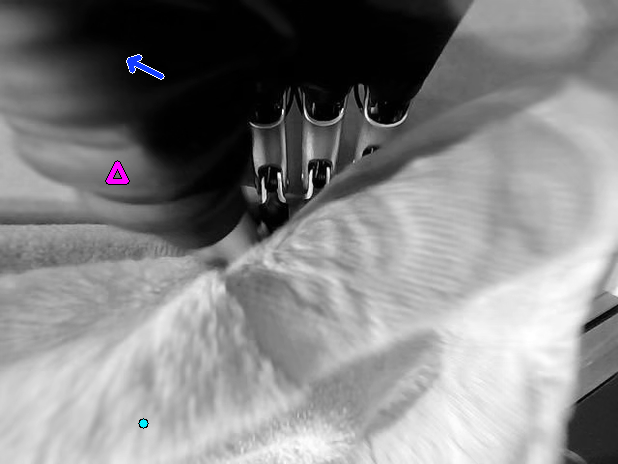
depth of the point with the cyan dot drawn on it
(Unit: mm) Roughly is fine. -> 103mm
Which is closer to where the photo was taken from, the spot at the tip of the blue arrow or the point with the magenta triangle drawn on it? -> The spot at the tip of the blue arrow
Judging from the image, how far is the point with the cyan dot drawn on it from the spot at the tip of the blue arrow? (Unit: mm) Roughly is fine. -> 106mm
